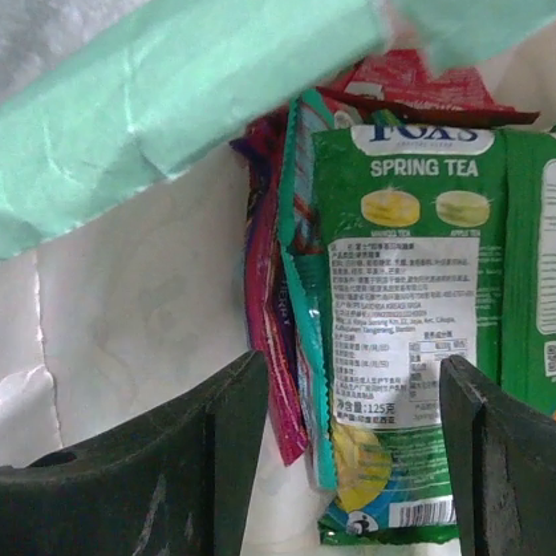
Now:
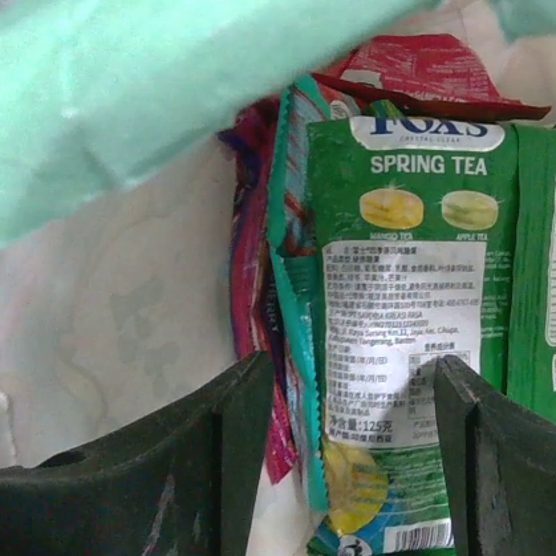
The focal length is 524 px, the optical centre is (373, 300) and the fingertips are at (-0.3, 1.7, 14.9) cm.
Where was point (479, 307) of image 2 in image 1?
[473, 298]
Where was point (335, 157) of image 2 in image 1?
[338, 162]
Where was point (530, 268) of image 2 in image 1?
[520, 262]
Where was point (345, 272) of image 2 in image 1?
[349, 267]
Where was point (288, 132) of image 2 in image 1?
[296, 141]
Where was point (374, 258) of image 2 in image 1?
[375, 253]
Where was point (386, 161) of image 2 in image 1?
[385, 165]
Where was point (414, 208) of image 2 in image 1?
[411, 208]
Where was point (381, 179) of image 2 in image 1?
[380, 182]
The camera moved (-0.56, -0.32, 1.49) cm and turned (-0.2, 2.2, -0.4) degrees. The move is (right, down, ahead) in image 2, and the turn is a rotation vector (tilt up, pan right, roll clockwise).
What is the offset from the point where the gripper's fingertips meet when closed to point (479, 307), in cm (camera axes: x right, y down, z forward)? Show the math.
In image 1: (473, 298)
Lens distortion: small
Corrected for the turn = (473, 298) rotated by (0.2, -2.2, 0.4) degrees = (452, 297)
Parallax in x = 452 - 479 = -27 px
Pixels from centre = 452 - 373 = 79 px
Depth = (focal length * move right - pixels from centre * move ahead) / parallax = (524 * (-0.56) - 79 * 1.49) / (-27) = (-293.44 - 117.71) / (-27) = -411.15 / (-27) = 15.2 cm
Right of the camera = (x - centre x) * depth / focal length = (479 - 373) * 15.2 / 524 = 3.1 cm
Down from the camera = (y - centre y) * depth / focal length = (307 - 300) * 15.2 / 524 = 0.2 cm
From the fingertips = (right, down, depth) - fingertips = (3.1, 0.2, 15.2) - (-0.3, 1.7, 14.9) = (3.4, -1.5, 0.3) cm
Between the fingers? maybe
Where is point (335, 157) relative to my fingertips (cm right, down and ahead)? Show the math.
In image 1: (338, 162)
Lens distortion: small
Corrected for the turn = (338, 162) rotated by (0.2, -2.2, 0.4) degrees = (319, 159)
Parallax in x = 319 - 335 = -16 px
Pixels from centre = 319 - 373 = -54 px
Depth = (focal length * move right - pixels from centre * move ahead) / parallax = (524 * (-0.56) - (-54) * 1.49) / (-16) = (-293.44 - (-80.46)) / (-16) = -212.98 / (-16) = 13.3 cm
Right of the camera = (x - centre x) * depth / focal length = (335 - 373) * 13.3 / 524 = -1.0 cm
Down from the camera = (y - centre y) * depth / focal length = (157 - 300) * 13.3 / 524 = -3.6 cm
From the fingertips = (right, down, depth) - fingertips = (-1.0, -3.6, 13.3) - (-0.3, 1.7, 14.9) = (-0.7, -5.3, -1.6) cm
Between the fingers? no
